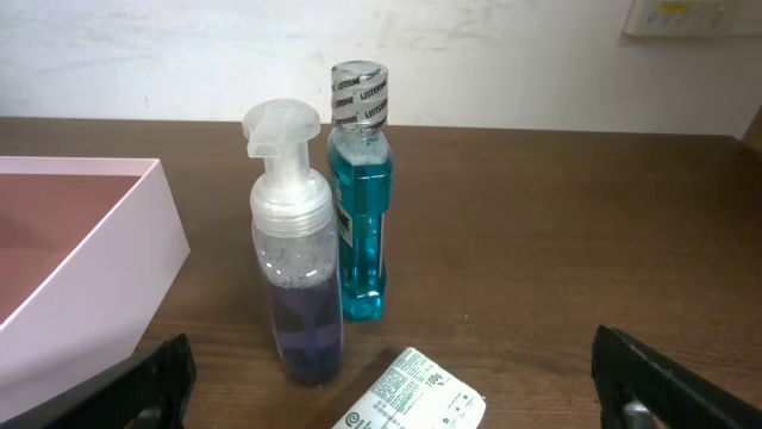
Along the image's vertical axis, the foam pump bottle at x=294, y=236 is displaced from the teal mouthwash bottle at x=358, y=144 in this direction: down.
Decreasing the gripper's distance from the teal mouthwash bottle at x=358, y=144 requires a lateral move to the left.
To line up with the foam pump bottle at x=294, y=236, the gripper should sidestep left.
